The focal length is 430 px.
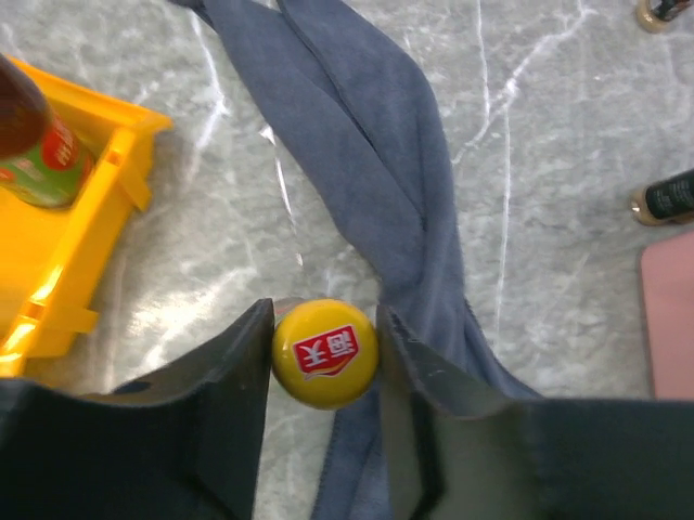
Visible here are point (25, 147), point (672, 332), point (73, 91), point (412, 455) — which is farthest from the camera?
point (672, 332)

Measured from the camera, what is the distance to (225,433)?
0.259ft

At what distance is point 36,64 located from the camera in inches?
11.97

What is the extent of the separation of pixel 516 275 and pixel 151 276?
0.288 m

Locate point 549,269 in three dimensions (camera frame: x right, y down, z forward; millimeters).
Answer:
(177, 6, 367)

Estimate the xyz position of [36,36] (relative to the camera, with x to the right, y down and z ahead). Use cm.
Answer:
(-22.6, -16.6, 30.7)

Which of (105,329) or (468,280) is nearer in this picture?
(105,329)

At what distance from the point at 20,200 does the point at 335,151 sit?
0.721ft

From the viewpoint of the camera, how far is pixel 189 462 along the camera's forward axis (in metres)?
0.062

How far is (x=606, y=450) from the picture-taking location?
0.102ft

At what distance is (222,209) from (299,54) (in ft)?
0.458

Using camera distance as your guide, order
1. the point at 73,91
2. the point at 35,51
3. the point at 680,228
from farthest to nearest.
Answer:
1. the point at 680,228
2. the point at 35,51
3. the point at 73,91

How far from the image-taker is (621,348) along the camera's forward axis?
1.210 feet

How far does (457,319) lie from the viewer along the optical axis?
323 mm

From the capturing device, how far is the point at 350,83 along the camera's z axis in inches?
13.51

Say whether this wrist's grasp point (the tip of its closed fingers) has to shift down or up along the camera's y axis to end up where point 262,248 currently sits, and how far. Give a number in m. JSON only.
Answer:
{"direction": "up", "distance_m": 0.028}

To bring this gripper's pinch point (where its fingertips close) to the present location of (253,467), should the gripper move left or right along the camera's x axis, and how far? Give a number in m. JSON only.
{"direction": "left", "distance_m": 0.017}

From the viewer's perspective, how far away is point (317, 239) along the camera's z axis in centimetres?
32.6

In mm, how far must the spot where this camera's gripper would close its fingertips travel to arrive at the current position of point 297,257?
175

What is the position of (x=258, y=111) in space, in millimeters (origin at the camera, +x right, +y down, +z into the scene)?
(-69, -120, 335)

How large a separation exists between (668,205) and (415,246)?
0.788ft

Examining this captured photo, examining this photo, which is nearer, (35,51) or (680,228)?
(35,51)

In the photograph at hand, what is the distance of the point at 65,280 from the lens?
8.57 inches

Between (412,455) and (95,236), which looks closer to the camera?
(412,455)

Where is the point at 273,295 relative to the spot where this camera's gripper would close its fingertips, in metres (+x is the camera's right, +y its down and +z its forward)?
(-0.047, 0.006, 0.162)

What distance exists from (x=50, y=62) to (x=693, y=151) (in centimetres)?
58.7

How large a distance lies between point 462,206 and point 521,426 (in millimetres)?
342
